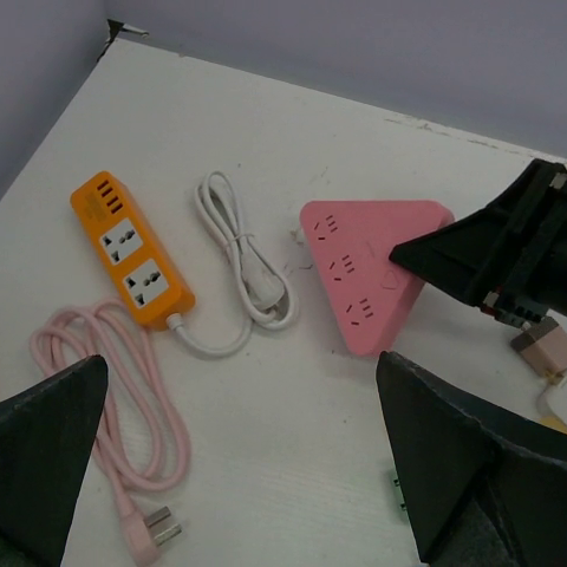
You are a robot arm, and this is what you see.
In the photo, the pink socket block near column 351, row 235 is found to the right of the gripper.
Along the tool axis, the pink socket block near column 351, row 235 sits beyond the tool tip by 21 cm.
